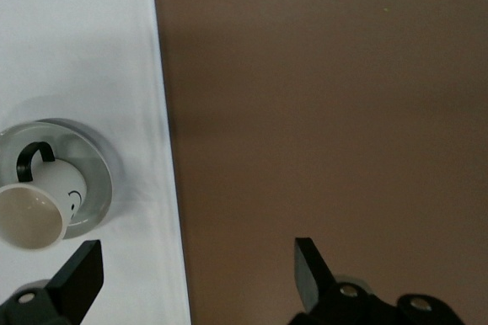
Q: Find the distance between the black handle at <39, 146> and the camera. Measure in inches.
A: The image puts the black handle at <39, 146> at a depth of 16.3 inches.
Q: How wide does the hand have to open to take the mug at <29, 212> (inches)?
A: The breadth of the mug at <29, 212> is about 3.1 inches.
